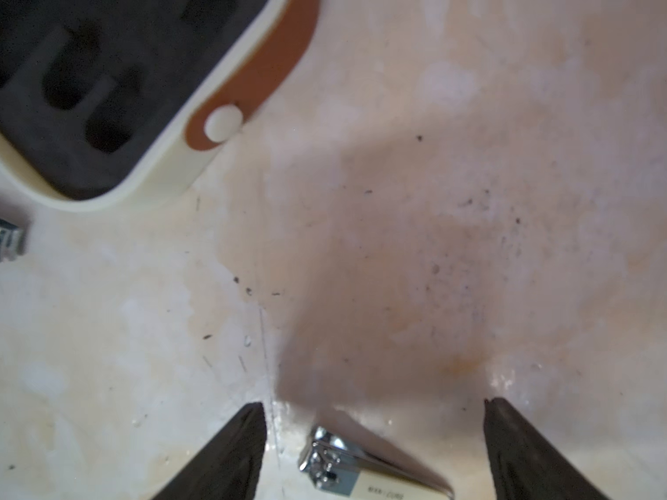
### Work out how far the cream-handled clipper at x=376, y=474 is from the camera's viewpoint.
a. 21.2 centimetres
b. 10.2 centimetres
b

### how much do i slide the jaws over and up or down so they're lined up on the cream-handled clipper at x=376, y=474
0.3 centimetres right, 2.0 centimetres down

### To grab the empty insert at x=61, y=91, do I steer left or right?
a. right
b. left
b

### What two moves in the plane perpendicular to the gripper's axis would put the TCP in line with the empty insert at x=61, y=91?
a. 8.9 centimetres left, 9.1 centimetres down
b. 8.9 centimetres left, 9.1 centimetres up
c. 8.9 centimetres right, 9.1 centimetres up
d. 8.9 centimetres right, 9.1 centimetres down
b

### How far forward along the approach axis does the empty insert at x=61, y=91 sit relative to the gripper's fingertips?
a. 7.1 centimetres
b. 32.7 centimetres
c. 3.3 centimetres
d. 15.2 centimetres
c

